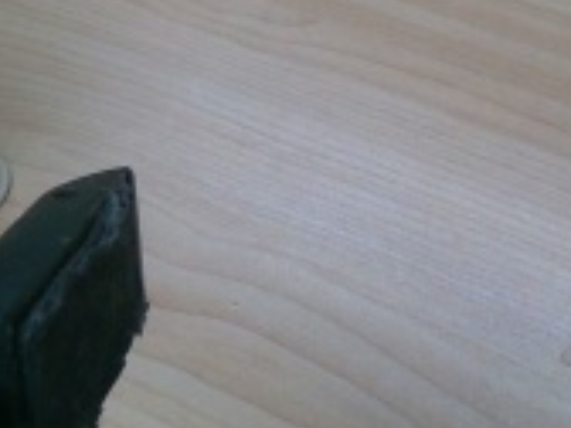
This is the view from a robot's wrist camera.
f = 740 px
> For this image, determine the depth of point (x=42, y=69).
29.8 centimetres.
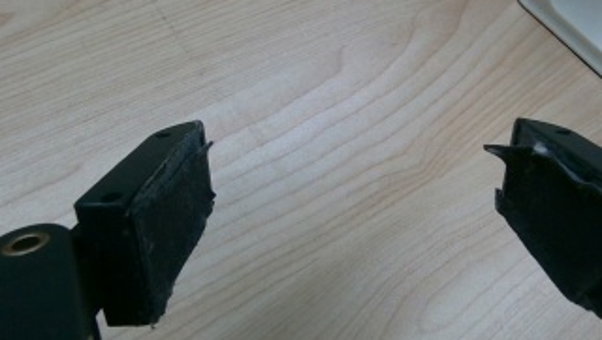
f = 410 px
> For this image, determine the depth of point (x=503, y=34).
22.9 centimetres.
